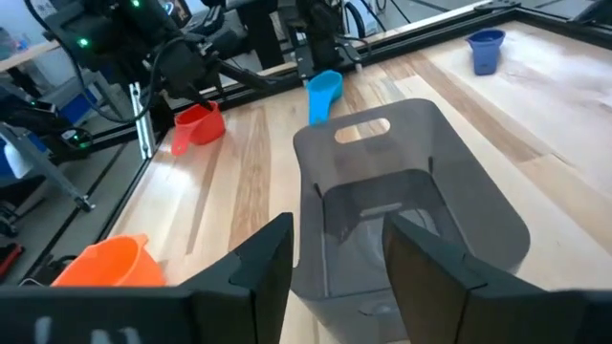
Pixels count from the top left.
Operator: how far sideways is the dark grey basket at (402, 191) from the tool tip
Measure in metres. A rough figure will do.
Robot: right 0.09
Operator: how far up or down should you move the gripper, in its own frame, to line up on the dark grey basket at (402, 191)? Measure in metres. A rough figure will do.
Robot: down 0.07
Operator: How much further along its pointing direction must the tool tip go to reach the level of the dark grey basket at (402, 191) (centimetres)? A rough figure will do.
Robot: 20
